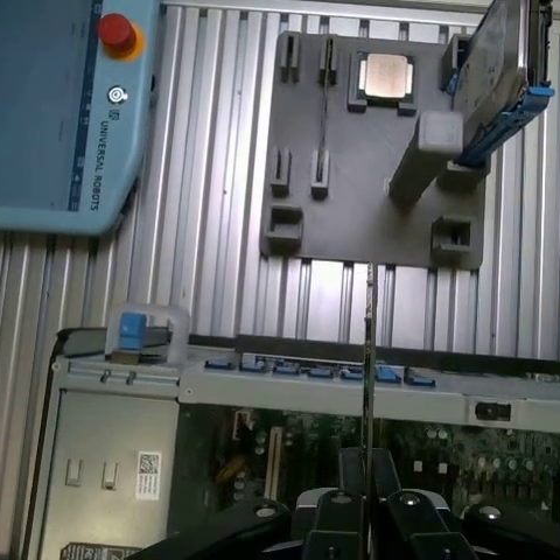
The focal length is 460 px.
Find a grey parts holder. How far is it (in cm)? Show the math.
Pixel: (364, 186)
Edge pixels: (369, 260), (388, 41)
Apparent span = √((388 - 369)² + (260 - 41)²) = 220 px
Real span ≈ 21.3 cm
Distance from the camera = focal length × real span / apparent span = 460 × 21.3 / 220 = 44.5 cm
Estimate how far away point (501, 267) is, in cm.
43.4
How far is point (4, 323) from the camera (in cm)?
42.0
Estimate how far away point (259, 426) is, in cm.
39.5
